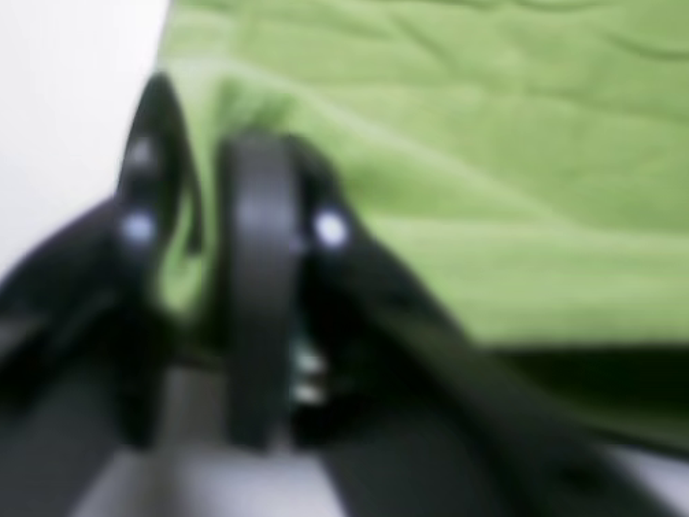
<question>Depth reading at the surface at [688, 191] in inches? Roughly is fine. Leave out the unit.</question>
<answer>8</answer>
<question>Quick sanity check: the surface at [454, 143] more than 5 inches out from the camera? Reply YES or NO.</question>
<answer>YES</answer>
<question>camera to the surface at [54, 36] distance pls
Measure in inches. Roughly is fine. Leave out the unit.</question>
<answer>8</answer>
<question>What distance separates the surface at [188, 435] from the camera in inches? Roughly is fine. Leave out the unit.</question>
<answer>7</answer>
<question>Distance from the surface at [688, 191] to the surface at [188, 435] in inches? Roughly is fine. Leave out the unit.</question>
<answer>6</answer>
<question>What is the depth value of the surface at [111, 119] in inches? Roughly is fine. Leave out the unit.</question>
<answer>8</answer>
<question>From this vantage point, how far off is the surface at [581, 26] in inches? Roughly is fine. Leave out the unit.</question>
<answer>8</answer>
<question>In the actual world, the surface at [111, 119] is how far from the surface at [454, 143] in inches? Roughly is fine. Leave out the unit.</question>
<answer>4</answer>
